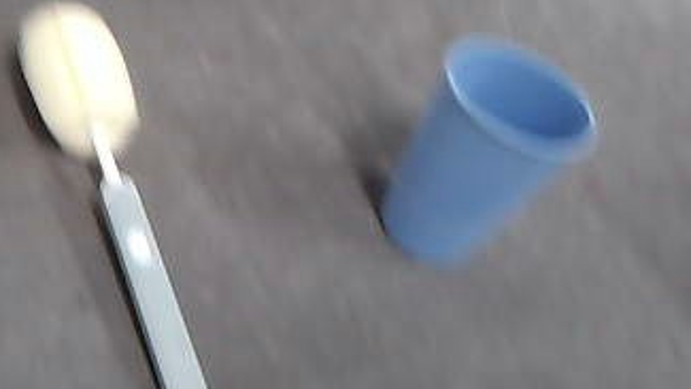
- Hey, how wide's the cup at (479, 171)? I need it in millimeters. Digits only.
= 67
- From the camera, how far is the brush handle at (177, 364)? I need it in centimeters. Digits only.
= 42.6
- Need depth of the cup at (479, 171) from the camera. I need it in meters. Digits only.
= 0.475
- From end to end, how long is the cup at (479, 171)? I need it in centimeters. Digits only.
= 12.4
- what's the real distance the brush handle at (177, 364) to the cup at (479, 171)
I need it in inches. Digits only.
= 7.0
